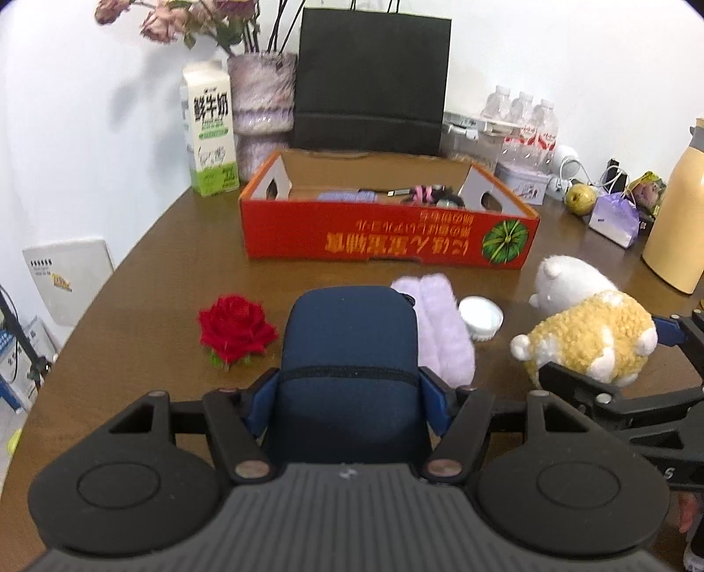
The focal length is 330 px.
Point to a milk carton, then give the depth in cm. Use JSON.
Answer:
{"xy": [211, 132], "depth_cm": 45.2}

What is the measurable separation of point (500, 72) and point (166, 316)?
74.7 cm

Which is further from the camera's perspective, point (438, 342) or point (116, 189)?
point (116, 189)

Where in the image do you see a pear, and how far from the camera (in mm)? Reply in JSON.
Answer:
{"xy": [581, 198], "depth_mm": 530}

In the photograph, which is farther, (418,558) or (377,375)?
(377,375)

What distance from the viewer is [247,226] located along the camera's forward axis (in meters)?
0.320

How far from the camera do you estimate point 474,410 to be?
0.085m

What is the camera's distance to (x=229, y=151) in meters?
0.491

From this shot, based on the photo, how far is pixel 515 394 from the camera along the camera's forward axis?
21.8cm

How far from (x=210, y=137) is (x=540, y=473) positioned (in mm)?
562

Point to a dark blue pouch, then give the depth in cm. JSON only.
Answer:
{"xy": [348, 352], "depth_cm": 13.9}

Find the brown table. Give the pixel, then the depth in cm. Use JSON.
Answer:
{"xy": [154, 264], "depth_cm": 33.7}

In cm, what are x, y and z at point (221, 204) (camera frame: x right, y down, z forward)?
(-20.3, -14.0, 48.0)

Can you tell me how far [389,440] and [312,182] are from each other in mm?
473

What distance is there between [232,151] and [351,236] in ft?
1.036

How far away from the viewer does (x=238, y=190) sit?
0.529 m

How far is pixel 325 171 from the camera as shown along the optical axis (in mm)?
507

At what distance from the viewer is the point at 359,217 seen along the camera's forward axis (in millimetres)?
317

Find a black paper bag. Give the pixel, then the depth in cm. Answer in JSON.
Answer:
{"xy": [374, 84], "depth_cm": 46.8}

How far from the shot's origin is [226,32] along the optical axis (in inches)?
15.03

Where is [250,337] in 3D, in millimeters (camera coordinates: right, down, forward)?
(-70, 32, 226)

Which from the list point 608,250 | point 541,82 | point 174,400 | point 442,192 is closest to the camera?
point 174,400

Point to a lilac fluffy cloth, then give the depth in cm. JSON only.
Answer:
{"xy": [440, 326], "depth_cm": 22.0}
